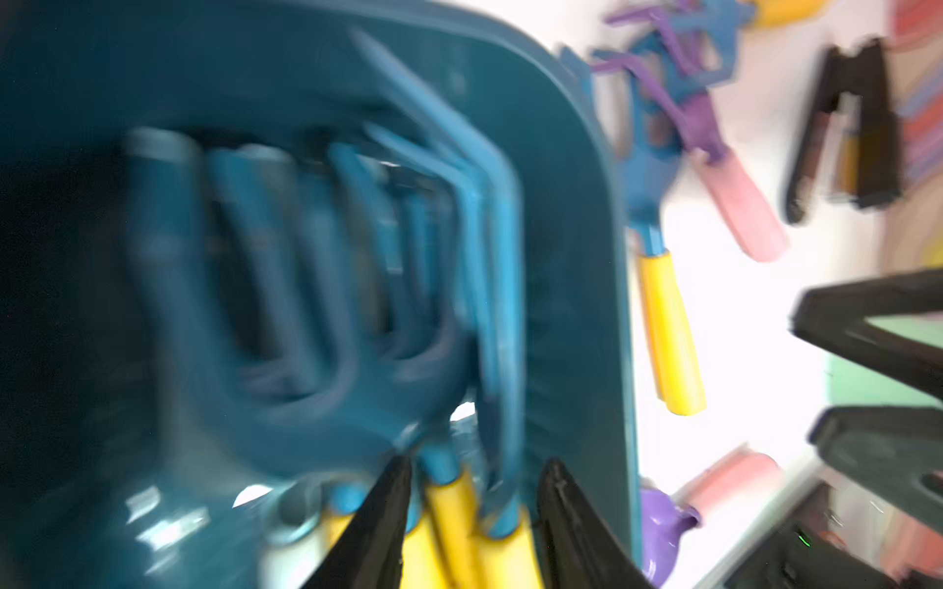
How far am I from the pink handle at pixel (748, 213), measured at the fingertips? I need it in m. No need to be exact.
0.26 m.
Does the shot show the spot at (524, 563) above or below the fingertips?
Below.
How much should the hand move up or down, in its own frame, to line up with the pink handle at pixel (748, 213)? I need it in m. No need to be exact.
Up: 0.03 m.
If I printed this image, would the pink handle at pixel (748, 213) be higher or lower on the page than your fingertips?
Higher.
